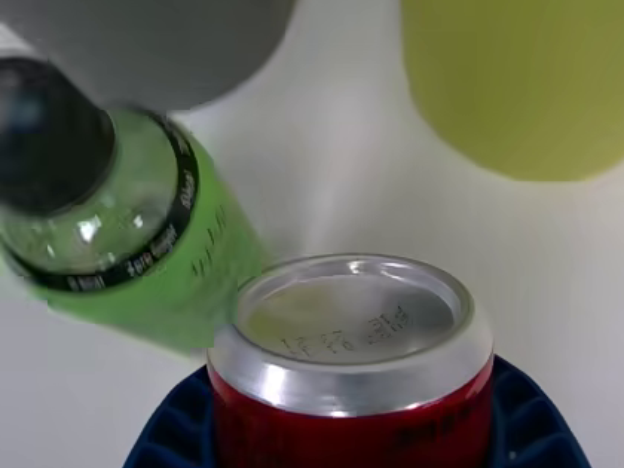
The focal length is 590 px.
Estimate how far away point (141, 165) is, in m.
0.152
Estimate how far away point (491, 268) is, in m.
0.314
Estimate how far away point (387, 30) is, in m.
0.378
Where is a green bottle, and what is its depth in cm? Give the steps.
Pixel: (134, 222)
Endpoints: (63, 311), (153, 114)
Span in the image = √((153 − 63)² + (311 − 114)²) = 217 px
Real span ≈ 5.9 cm
Depth = focal length × real span / span in the image = 590 × 5.9 / 217 = 16.0 cm
